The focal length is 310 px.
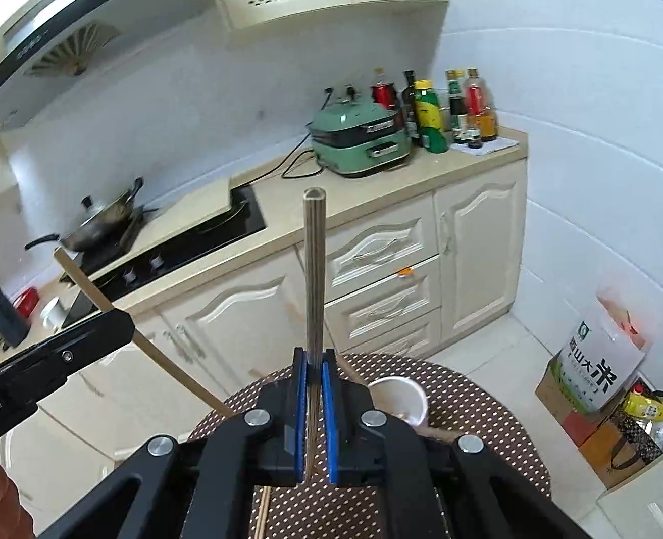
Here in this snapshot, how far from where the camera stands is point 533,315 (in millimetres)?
1095

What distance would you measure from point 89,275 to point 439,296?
1114 mm

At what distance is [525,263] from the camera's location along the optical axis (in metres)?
1.048

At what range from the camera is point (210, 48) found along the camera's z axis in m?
0.852

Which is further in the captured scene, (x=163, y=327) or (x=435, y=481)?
(x=163, y=327)

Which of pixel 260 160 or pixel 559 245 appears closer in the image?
pixel 559 245

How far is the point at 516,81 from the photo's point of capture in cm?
69.7

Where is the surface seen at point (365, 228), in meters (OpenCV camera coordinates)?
(0.086, -0.104, 0.784)

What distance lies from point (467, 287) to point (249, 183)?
0.887 metres

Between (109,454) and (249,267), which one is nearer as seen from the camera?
(249,267)

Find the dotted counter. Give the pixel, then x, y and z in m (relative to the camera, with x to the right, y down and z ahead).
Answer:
(490, 421), at (0.214, 0.197, 0.338)

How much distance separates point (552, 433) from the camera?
781 millimetres

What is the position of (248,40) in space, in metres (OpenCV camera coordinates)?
(-0.284, -0.836, 0.878)

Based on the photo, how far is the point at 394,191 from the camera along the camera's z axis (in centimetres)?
75.3

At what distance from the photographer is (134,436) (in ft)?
3.058

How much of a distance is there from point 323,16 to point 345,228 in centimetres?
87.1

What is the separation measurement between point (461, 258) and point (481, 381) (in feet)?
1.663

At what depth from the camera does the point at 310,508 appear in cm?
30.6
